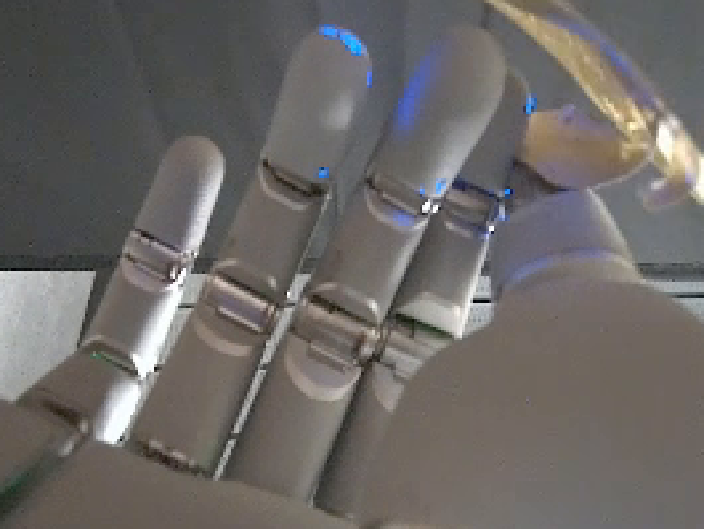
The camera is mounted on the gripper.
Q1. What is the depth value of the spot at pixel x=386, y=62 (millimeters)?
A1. Close to 656 mm.

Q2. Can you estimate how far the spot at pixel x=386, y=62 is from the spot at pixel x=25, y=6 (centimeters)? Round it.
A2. ~37 cm

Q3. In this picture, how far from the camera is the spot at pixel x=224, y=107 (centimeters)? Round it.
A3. Roughly 69 cm.

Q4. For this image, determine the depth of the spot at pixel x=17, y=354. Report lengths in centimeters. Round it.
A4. The spot at pixel x=17, y=354 sits about 128 cm away.

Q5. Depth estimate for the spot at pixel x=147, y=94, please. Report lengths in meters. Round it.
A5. Its depth is about 0.68 m.

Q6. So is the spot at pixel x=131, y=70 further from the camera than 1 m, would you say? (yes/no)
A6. no

